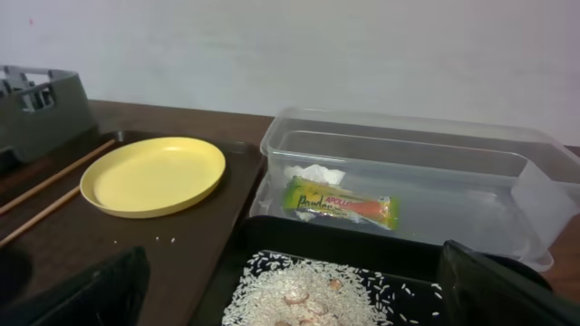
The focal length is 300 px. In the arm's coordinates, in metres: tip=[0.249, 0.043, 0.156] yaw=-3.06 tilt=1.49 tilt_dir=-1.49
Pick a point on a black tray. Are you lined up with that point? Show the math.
Black tray: pixel (405, 259)
Going straight down, the gripper lands: below the picture
Gap right in the picture ≈ 0.110 m
Gap up in the picture ≈ 0.131 m
Picture right, in the arm's axes = (cos(yaw), sin(yaw)) = (cos(-3.06), sin(-3.06)) = (-0.997, -0.082)
Picture up, in the arm's axes = (-sin(yaw), cos(yaw)) = (0.082, -0.997)
Move = gap right × picture right + gap up × picture up = 0.110 × (-0.997, -0.082) + 0.131 × (0.082, -0.997) = (-0.099, -0.140) m
Target = tip + move = (0.249, 0.043) + (-0.099, -0.140) = (0.150, -0.097) m
Length of the move = √((-0.099)² + (-0.140)²) = 0.171 m
Lined up (within 0.02 m)? 0.171 ≥ 0.02, so no
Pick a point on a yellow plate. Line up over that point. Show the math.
Yellow plate: pixel (158, 175)
Going straight down, the gripper lands: below the picture
Gap right in the picture ≈ -0.188 m
Gap up in the picture ≈ 0.289 m
Picture right, in the arm's axes = (cos(yaw), sin(yaw)) = (cos(-3.06), sin(-3.06)) = (-0.997, -0.082)
Picture up, in the arm's axes = (-sin(yaw), cos(yaw)) = (0.082, -0.997)
Move = gap right × picture right + gap up × picture up = -0.188 × (-0.997, -0.082) + 0.289 × (0.082, -0.997) = (0.211, -0.273) m
Target = tip + move = (0.249, 0.043) + (0.211, -0.273) = (0.460, -0.230) m
Length of the move = √(0.211² + (-0.273)²) = 0.345 m
Lined up already (within 0.02 m)? 0.345 ≥ 0.02, so no
